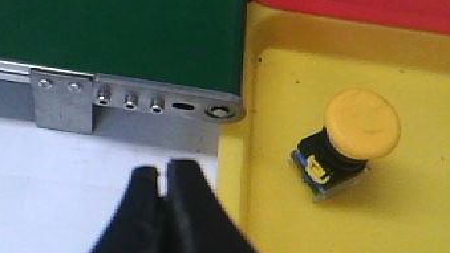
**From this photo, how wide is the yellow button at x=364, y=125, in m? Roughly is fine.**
0.04 m

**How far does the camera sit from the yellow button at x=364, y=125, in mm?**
325 mm

